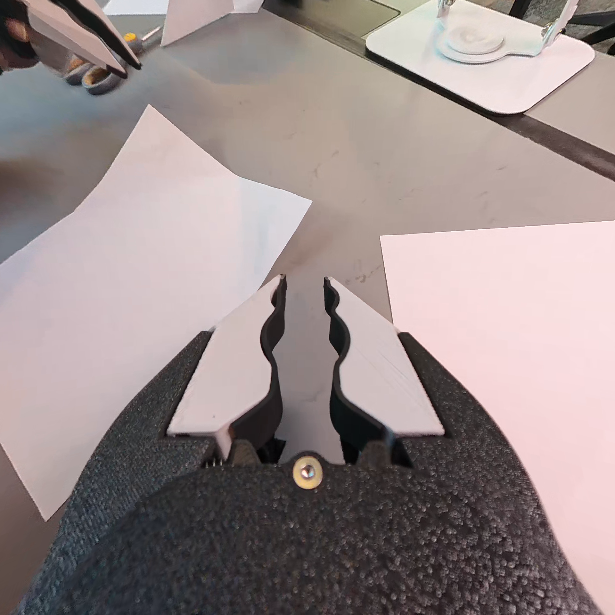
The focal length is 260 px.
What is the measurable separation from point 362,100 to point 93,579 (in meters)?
0.39

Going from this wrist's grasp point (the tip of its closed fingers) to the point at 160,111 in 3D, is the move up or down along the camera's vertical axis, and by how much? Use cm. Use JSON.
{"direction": "up", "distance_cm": 22.7}

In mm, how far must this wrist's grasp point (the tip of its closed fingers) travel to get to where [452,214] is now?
162

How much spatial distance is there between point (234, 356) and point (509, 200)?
0.892 ft

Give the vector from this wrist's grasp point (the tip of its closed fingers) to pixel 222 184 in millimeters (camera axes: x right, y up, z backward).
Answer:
(-87, 111, -110)

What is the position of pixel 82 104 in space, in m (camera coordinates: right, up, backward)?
(-0.294, 0.265, -0.336)

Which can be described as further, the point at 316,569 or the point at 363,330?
the point at 363,330

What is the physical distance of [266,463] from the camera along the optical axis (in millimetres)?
165

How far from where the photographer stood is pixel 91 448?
0.577ft

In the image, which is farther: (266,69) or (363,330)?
(266,69)

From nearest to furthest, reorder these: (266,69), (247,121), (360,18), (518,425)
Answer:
(518,425), (247,121), (266,69), (360,18)

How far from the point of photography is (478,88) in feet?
0.93

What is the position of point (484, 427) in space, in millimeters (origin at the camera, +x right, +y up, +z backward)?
(44, -30, -65)

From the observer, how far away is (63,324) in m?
0.21

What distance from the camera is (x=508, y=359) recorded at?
0.18 m

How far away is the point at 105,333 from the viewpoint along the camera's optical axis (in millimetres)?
209

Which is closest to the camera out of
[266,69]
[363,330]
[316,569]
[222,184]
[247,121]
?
[316,569]

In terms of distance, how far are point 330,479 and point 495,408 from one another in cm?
16.7

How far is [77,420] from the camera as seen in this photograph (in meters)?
0.18

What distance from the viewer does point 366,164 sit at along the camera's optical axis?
0.26m

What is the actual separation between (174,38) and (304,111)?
266 millimetres

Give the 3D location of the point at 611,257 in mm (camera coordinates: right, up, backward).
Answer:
(235, 39, -199)

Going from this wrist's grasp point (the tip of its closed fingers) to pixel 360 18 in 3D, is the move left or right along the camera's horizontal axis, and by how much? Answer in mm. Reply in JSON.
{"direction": "right", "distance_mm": 75}

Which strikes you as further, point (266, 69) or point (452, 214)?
point (266, 69)

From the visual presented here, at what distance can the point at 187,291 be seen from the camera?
218 mm

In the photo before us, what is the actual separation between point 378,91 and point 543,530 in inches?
15.37
